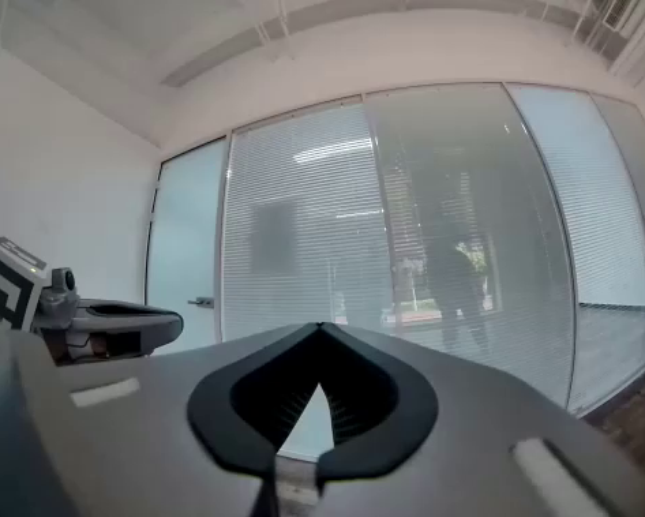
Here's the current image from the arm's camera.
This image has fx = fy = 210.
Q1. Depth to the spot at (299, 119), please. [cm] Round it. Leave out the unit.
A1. 110

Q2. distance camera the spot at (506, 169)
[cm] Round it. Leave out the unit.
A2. 74

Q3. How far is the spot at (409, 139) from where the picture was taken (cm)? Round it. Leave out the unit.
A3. 90

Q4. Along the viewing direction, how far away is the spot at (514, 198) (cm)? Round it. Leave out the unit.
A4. 73

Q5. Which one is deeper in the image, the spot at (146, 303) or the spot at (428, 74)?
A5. spot at (146, 303)

